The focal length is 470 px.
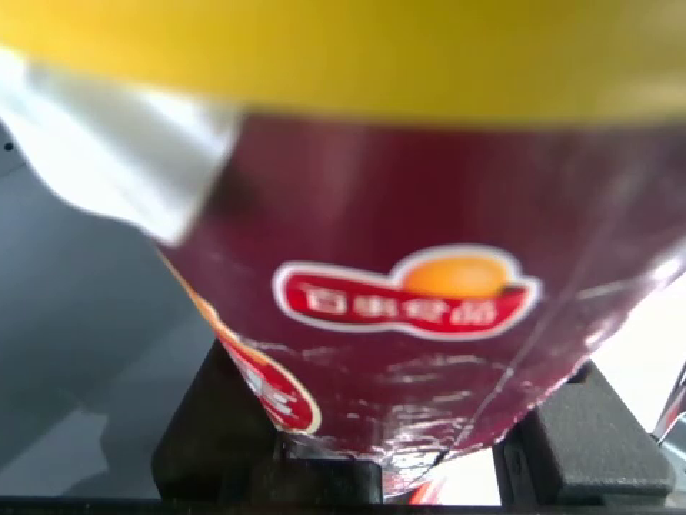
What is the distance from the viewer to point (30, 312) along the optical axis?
0.755 feet

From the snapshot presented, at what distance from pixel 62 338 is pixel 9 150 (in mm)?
130

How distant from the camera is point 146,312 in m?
0.242

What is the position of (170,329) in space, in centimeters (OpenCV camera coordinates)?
(-8.9, 3.8, 24.0)

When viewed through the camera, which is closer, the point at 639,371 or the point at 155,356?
the point at 155,356

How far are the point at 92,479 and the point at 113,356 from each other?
5.6cm

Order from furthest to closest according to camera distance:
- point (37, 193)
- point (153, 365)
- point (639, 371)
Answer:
1. point (639, 371)
2. point (37, 193)
3. point (153, 365)

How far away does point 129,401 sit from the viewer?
216 millimetres

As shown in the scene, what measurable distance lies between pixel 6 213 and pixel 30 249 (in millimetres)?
32

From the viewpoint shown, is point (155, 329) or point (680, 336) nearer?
point (155, 329)

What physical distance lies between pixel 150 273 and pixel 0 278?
73 millimetres

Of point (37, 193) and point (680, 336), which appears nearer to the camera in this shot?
point (37, 193)

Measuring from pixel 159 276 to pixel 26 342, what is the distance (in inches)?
2.71

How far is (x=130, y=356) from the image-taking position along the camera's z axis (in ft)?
0.747

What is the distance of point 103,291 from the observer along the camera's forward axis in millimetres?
244

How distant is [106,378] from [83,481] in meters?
0.045

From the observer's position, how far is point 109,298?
0.796 feet

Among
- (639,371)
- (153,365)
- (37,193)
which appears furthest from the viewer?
(639,371)

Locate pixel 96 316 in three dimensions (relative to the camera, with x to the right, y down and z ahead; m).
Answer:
(-0.125, 0.030, 0.235)

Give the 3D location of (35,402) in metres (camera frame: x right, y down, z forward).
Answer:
(-0.139, 0.066, 0.207)

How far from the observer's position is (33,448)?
19.7 centimetres

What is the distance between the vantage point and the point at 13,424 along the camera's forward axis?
0.658 feet

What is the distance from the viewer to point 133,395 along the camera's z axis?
0.714 ft
